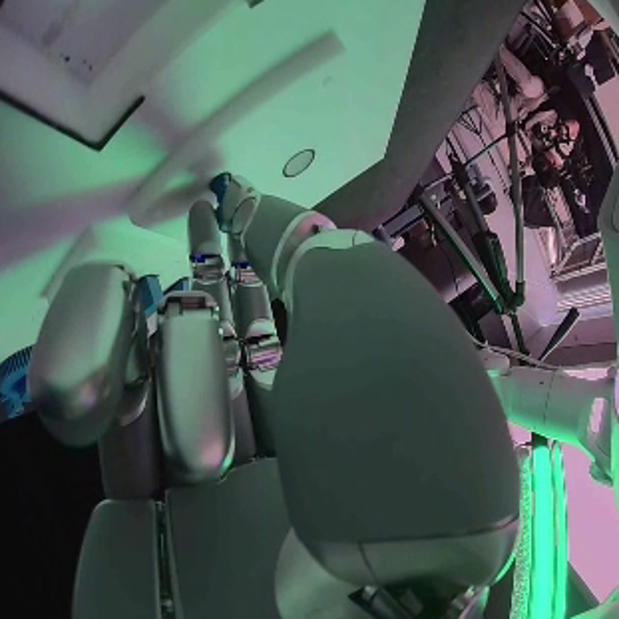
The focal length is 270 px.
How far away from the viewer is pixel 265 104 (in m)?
0.096

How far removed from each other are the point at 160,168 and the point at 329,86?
8.1 centimetres

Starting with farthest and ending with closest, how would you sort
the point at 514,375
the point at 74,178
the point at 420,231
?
the point at 420,231 > the point at 514,375 > the point at 74,178

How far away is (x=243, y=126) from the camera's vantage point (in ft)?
0.330

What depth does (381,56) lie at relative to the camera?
111 millimetres

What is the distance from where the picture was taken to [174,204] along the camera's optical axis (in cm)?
11.7

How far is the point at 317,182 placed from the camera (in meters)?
0.204

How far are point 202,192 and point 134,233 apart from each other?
41 millimetres

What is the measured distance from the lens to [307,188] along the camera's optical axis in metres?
0.203

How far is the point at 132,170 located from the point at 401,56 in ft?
0.470

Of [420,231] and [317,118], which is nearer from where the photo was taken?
[317,118]

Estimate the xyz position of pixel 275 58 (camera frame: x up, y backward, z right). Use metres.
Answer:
(0.076, -0.084, -0.012)

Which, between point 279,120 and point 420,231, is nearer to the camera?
point 279,120

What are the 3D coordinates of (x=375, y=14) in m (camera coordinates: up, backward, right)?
(0.098, -0.084, 0.028)

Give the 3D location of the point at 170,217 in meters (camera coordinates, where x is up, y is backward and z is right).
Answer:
(0.038, -0.124, -0.072)

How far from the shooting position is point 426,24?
10.7 centimetres

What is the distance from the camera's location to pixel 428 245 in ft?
5.065

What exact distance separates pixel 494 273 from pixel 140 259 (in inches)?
32.57

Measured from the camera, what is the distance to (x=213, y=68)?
0.240 feet

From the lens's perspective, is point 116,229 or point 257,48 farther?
point 116,229

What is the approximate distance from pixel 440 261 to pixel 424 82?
4.955 feet

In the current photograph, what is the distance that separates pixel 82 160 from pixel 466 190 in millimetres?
823

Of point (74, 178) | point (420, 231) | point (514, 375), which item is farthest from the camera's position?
point (420, 231)
